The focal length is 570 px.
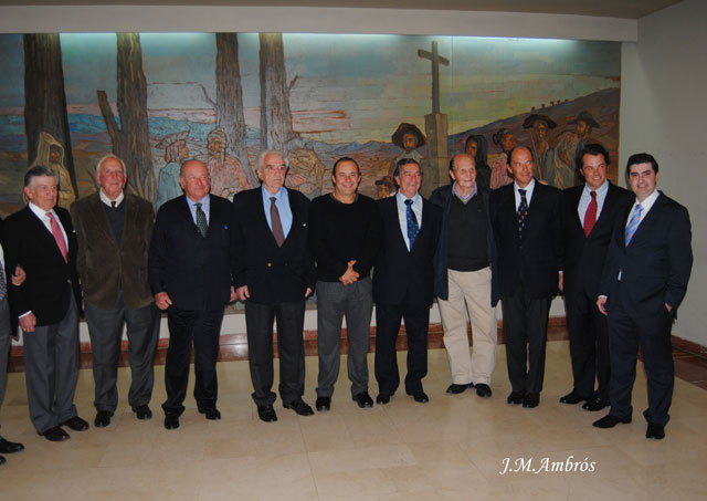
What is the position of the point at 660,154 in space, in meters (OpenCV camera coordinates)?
(3.42, -1.07, 6.33)

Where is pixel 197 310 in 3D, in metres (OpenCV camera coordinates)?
(-1.09, 0.42, 3.97)

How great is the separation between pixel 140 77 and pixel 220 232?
2882 millimetres

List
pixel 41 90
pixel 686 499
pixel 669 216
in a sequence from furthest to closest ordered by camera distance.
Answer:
1. pixel 41 90
2. pixel 669 216
3. pixel 686 499

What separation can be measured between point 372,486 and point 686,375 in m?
3.40

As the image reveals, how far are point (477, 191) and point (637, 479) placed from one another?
7.28ft

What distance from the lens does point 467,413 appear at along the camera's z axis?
13.7ft

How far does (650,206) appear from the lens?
11.9ft

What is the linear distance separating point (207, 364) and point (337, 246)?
50.0 inches

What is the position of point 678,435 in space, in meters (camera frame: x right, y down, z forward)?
(2.15, 1.22, 3.74)

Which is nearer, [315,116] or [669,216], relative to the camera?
[669,216]

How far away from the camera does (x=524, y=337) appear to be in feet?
14.2

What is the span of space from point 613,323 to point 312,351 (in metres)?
3.20

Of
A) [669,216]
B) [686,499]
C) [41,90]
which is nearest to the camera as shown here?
[686,499]

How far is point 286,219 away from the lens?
409 cm

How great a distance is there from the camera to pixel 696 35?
5.75 meters

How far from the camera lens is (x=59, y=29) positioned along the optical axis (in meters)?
5.71

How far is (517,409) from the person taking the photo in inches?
166

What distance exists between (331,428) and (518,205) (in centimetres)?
211

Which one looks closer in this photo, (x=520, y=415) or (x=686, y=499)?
(x=686, y=499)

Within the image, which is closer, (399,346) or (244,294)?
(244,294)

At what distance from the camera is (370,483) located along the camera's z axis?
3184 mm

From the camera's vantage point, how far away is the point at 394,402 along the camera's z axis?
442 centimetres
